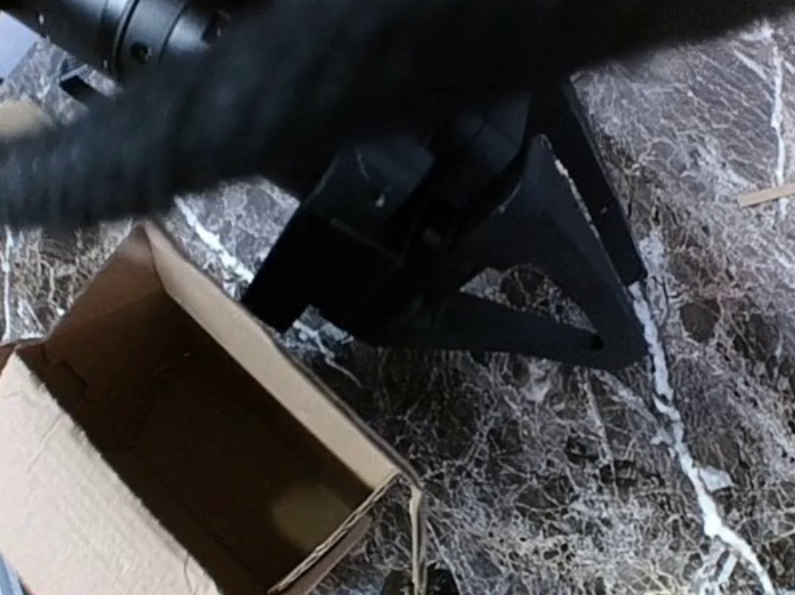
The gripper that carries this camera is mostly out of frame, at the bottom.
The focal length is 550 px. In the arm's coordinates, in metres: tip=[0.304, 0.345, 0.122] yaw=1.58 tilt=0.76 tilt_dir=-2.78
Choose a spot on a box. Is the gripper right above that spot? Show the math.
Box: at (232, 474)
Spot straight below the gripper: (513, 521)
Gap right in the picture ≈ -0.114 m
Gap up in the picture ≈ 0.017 m
Picture right, in the arm's axes = (cos(yaw), sin(yaw)) = (cos(1.58), sin(1.58)) = (-0.009, 1.000)
Picture up, in the arm's axes = (-sin(yaw), cos(yaw)) = (-1.000, -0.009)
Move = gap right × picture right + gap up × picture up = -0.114 × (-0.009, 1.000) + 0.017 × (-1.000, -0.009) = (-0.016, -0.114) m
Target = tip + move = (0.304, 0.345) + (-0.016, -0.114) = (0.288, 0.231) m
Length of the move = √((-0.016)² + (-0.114)²) = 0.115 m
Lined up (within 0.02 m)? 0.115 ≥ 0.02, so no
